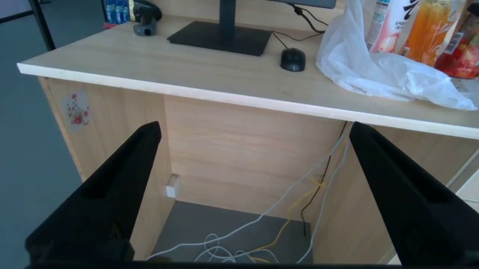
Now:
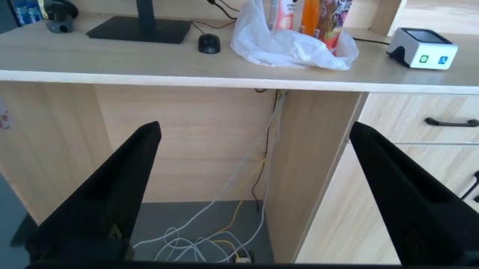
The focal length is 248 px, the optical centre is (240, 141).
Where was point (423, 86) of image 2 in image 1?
out of view
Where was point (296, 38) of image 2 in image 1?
[409, 68]
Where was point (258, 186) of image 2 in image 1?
[308, 209]
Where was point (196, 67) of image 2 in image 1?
[278, 88]
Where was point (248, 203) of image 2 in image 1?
[294, 224]
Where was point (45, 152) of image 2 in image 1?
[113, 147]
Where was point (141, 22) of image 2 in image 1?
[220, 29]
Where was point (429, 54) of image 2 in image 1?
out of view
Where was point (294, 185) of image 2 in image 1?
[357, 223]
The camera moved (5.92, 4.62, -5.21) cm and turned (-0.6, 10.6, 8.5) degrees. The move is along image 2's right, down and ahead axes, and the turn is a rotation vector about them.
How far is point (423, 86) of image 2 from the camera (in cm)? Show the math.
Same point in image 1: out of view, so can't triangulate
Depth: about 51.8 cm
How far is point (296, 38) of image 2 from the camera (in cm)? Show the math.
Same point in image 1: (409, 68)
Lens distortion: small
Without the rotation = (409, 68) rotated by (0.6, -10.6, -8.5) degrees = (338, 53)
Parallax in x = 338 - 296 = 42 px
Pixels from centre = 338 - 240 = 98 px
Depth = (focal length * move right - pixels from centre * move ahead) / parallax = (248 * 5.92 - 98 * (-5.21)) / 42 = (1468.16 - (-510.58)) / 42 = 1978.74 / 42 = 47.1 cm
